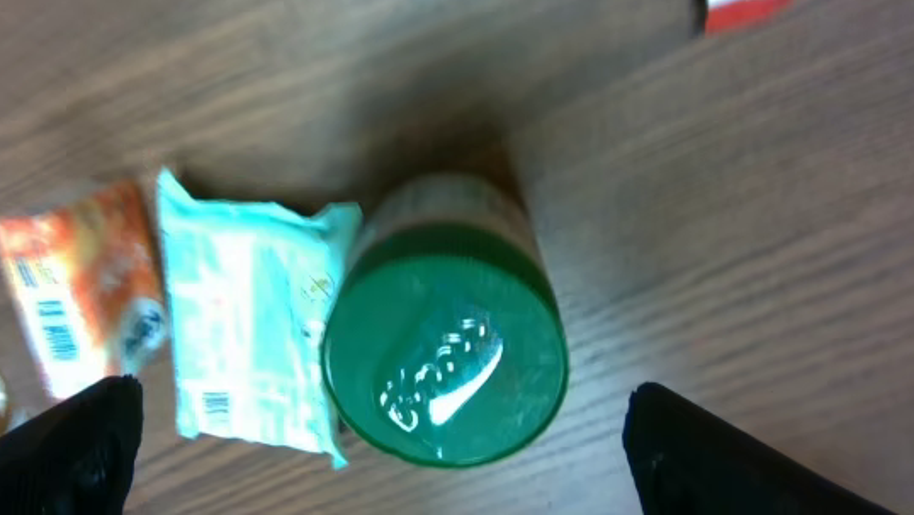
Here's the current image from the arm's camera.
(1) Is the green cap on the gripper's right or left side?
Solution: My answer: right.
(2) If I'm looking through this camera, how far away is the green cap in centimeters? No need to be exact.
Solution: The green cap sits about 14 centimeters away.
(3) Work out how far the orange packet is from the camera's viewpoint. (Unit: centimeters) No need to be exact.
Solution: The orange packet sits about 19 centimeters away.
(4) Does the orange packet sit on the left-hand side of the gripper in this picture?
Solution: yep
